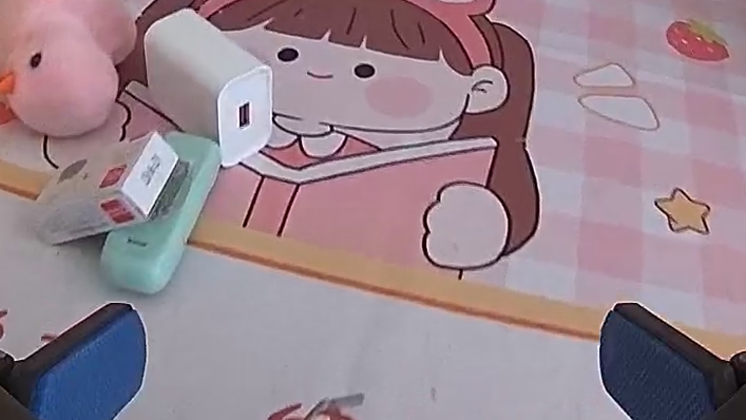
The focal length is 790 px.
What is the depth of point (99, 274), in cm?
26.7
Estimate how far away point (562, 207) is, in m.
0.313
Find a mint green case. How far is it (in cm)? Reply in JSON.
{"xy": [160, 223], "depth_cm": 26.2}
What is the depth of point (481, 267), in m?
0.286
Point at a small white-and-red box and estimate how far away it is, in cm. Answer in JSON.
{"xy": [113, 191], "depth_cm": 24.5}
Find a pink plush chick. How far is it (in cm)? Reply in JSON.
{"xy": [55, 75], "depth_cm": 29.3}
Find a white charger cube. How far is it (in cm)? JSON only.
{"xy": [208, 86], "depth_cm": 29.0}
